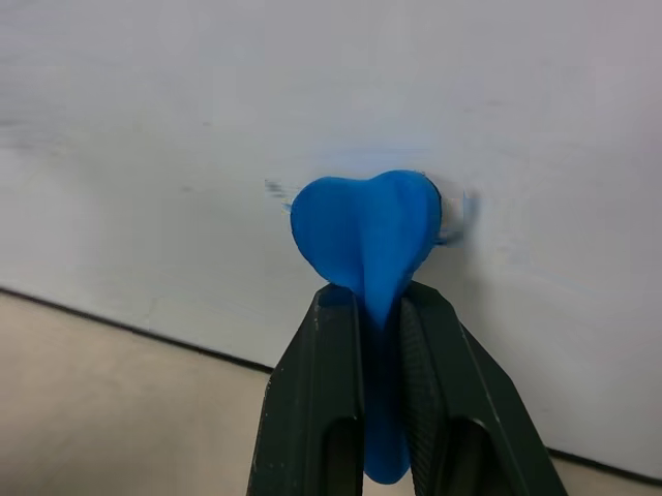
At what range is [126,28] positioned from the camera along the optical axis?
0.093 meters

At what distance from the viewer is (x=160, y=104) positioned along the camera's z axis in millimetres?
102

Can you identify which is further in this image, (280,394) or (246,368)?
(246,368)

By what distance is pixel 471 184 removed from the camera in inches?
3.53

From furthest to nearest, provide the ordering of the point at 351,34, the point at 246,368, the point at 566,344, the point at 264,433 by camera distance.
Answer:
the point at 246,368 → the point at 566,344 → the point at 351,34 → the point at 264,433

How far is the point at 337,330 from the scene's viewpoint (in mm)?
73

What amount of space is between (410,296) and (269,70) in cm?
5.7

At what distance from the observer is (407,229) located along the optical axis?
0.086 meters

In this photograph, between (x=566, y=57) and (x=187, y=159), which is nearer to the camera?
(x=566, y=57)

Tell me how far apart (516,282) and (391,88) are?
55 millimetres

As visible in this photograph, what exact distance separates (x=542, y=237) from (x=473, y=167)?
2.3cm

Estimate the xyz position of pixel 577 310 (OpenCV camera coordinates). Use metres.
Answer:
(0.061, 0.015, 0.099)

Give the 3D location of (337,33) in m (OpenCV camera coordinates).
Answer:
(0.002, -0.043, 0.081)

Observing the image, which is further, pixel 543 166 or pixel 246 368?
pixel 246 368

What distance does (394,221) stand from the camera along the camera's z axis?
8.7 centimetres

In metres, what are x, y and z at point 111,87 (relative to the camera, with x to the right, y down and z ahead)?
(-0.055, -0.041, 0.103)

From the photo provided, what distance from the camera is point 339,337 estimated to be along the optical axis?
71mm

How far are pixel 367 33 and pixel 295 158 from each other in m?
0.032

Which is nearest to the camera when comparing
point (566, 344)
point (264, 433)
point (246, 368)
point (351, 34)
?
point (264, 433)

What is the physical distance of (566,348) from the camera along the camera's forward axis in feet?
0.345

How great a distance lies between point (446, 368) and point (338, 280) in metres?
0.031

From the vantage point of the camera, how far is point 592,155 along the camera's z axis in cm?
8.0

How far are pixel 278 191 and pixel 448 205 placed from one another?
0.138ft
